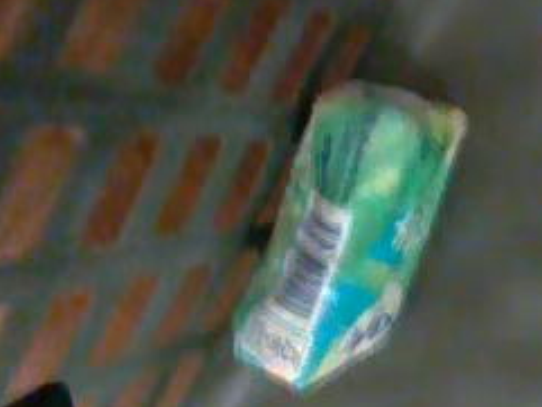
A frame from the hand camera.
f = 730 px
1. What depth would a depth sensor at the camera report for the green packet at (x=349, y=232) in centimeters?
roughly 16.9 cm
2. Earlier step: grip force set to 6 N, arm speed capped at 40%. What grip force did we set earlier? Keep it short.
6 N
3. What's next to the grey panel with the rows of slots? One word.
Packet
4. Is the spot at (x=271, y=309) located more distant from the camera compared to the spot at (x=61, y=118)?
yes
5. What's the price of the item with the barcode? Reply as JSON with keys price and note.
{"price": null, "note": "can't tell from the photo"}
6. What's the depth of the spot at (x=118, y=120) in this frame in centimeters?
roughly 13.9 cm
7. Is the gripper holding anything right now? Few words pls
Nothing that I can see
